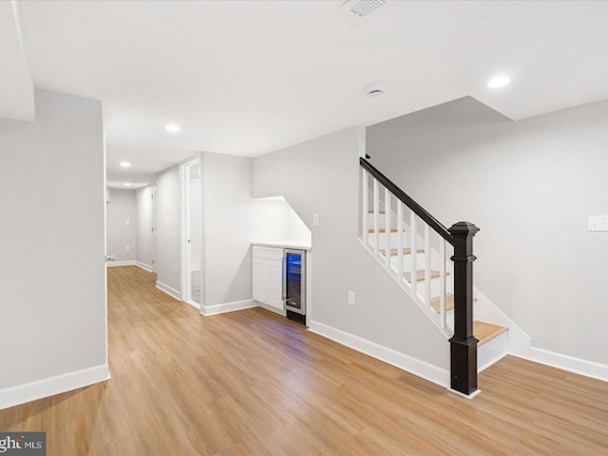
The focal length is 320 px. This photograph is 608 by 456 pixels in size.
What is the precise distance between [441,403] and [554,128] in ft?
7.67

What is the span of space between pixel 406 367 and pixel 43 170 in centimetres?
308

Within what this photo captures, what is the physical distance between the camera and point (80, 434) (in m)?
1.85

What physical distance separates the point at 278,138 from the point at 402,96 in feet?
4.97

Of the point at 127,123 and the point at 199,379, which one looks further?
the point at 127,123

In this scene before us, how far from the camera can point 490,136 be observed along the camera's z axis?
2910 mm

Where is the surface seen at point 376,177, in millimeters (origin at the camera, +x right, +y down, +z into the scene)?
(658, -452, 2847)

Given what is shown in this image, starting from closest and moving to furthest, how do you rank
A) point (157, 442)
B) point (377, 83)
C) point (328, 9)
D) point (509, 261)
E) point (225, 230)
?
point (328, 9) → point (157, 442) → point (377, 83) → point (509, 261) → point (225, 230)

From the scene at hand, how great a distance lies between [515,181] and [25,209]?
3.82 m

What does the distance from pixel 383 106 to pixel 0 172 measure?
2.71 metres

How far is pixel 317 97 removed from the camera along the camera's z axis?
2369 mm

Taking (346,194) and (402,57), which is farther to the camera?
(346,194)

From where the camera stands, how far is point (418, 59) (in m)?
1.81

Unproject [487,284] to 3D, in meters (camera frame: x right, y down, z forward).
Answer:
(1.75, 0.54, 2.97)

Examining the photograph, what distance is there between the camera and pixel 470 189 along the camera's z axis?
3053mm

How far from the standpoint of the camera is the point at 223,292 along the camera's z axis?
14.2ft

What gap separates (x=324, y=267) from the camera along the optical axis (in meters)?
3.43

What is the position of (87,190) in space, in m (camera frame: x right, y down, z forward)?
(-1.61, -0.28, 2.43)

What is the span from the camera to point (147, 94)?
233 cm

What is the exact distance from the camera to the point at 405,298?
2.62 m

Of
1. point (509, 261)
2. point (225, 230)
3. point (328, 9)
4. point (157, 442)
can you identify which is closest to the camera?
point (328, 9)

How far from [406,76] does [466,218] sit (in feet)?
5.53

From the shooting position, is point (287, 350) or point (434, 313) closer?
point (434, 313)
